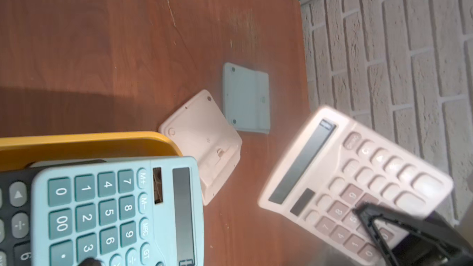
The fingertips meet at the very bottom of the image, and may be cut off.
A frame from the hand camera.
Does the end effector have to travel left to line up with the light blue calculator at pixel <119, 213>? Yes.
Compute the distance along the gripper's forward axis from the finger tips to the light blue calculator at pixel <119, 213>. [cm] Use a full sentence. To be level with the light blue calculator at pixel <119, 213>, the gripper must still advance 8.7 cm.
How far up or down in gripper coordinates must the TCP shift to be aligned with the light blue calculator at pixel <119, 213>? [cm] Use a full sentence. The up/down offset of the light blue calculator at pixel <119, 213> from the tool axis, in the gripper's own frame, is 6.2 cm down.
